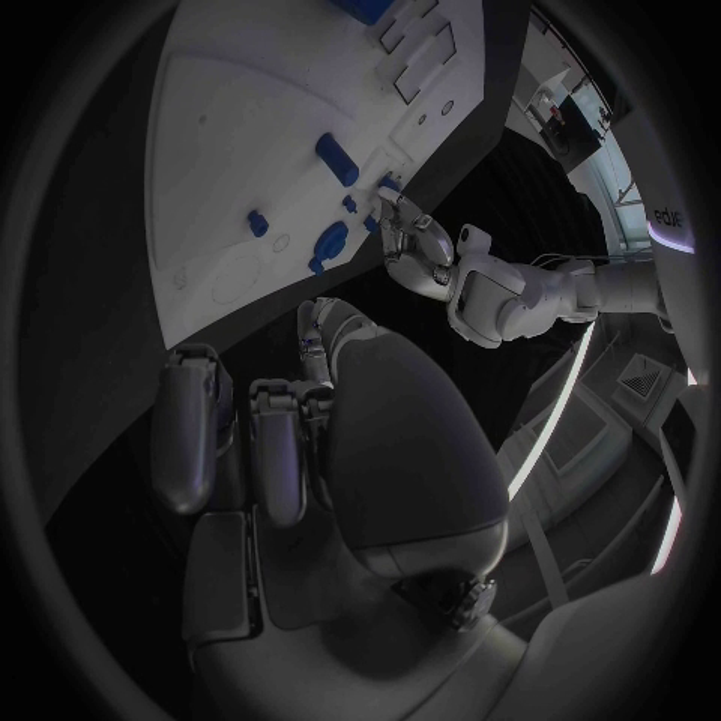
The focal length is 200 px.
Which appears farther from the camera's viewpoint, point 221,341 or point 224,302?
point 221,341

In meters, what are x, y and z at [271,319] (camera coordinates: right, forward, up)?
(-0.165, 0.369, 0.065)

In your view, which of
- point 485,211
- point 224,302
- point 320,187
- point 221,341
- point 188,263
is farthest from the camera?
point 485,211

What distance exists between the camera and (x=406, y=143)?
197 mm

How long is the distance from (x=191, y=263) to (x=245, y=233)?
0.166ft

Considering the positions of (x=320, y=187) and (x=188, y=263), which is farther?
(x=320, y=187)

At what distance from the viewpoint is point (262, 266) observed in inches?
8.48

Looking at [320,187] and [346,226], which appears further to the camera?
[346,226]

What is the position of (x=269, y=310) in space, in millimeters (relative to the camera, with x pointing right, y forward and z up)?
(-152, 333, 72)

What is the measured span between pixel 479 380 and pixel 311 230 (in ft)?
3.577

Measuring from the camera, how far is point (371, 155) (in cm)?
18.7

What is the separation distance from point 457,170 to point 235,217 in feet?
1.944

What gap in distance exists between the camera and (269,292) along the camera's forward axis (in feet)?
0.907

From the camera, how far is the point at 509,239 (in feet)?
3.038

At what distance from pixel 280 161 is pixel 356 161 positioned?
0.113m

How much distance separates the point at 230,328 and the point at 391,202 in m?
0.277

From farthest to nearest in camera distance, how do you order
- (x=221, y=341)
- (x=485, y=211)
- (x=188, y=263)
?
(x=485, y=211)
(x=221, y=341)
(x=188, y=263)

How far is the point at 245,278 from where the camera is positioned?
0.207m

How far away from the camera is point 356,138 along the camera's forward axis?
15.2 cm

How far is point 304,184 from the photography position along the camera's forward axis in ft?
0.477

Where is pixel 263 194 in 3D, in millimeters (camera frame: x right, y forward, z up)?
(-70, 123, 101)

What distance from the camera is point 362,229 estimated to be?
0.357m

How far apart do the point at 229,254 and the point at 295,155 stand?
0.095 meters
